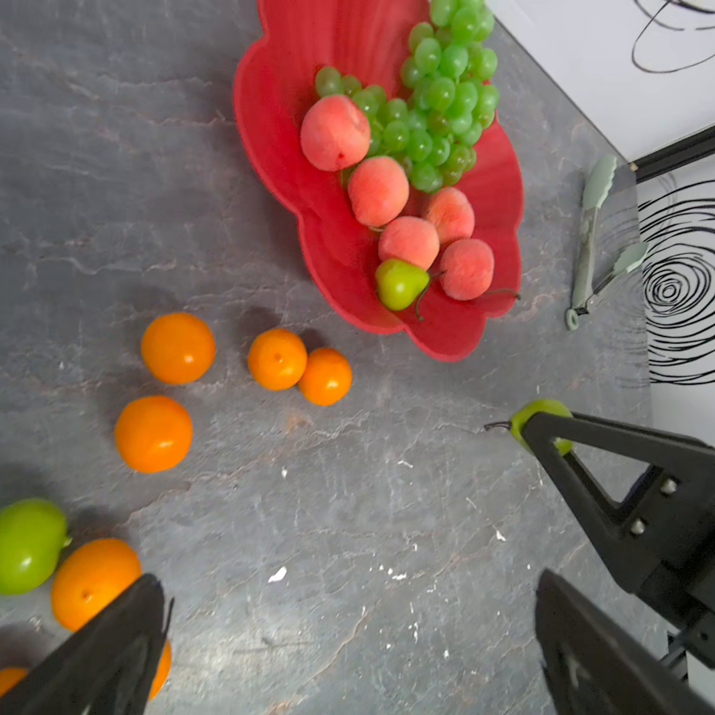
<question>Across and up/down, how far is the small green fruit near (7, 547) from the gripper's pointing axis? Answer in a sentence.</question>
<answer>The sideways and vertical offset from the gripper's axis to the small green fruit near (7, 547) is 4.8 inches to the left and 1.2 inches down.</answer>
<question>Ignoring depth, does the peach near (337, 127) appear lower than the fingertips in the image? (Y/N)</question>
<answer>N.</answer>
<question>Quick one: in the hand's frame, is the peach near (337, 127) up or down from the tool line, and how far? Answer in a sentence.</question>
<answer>For the arm to point straight at the peach near (337, 127), its up/down shift in gripper coordinates is 3.8 inches up.</answer>
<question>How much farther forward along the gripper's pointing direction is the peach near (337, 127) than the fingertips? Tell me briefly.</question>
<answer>The peach near (337, 127): 8.3 inches.</answer>
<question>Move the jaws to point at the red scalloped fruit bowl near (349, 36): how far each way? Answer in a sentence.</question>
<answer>Translate 0.0 inches to the left and 6.0 inches up.</answer>
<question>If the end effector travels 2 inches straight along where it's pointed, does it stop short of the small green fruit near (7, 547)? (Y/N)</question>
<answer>N</answer>
